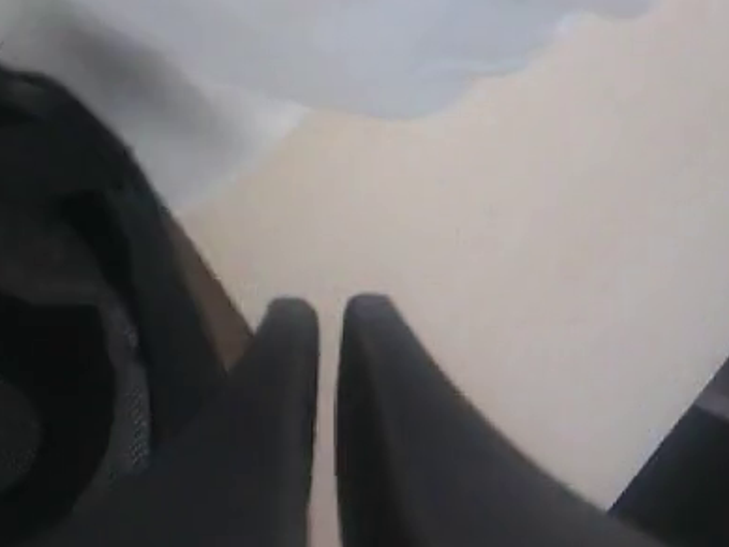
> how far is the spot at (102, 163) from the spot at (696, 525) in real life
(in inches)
13.8 in.
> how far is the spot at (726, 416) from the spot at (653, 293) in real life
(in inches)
3.3 in.
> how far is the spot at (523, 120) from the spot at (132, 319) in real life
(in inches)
10.3 in.
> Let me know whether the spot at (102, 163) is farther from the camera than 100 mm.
Yes.
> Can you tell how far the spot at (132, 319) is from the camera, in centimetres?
25.7 cm.
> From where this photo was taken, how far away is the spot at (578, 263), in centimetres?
45.3 cm.
